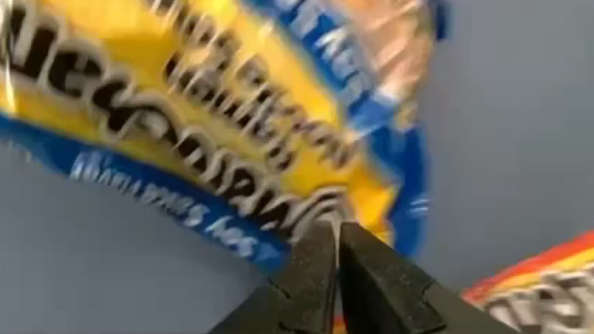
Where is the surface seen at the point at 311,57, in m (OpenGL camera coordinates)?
(0.004, 0.026, -0.108)

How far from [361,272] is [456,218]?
8.5 centimetres

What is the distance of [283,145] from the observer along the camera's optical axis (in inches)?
4.25

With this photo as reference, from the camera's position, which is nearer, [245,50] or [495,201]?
[245,50]

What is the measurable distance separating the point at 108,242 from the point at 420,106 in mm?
114

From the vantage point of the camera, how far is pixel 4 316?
0.386ft

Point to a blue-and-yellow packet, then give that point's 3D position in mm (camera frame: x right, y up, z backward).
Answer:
(178,87), at (-25, 17, -99)

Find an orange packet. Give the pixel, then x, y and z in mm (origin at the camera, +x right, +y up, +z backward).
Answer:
[581,292], at (73, -32, -116)

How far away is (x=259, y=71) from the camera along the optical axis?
10.4 centimetres

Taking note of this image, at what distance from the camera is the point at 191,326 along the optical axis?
12.6 cm

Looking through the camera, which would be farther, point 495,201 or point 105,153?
point 495,201

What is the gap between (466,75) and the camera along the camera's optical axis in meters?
0.18

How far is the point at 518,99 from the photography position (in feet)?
0.58

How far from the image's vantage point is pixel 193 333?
0.412ft

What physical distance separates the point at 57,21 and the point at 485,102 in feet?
0.48

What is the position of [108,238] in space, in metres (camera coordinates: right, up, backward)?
(-0.053, -0.020, -0.129)

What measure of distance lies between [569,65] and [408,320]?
0.563 ft

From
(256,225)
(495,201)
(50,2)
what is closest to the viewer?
(50,2)

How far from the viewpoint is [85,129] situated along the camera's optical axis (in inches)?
3.85
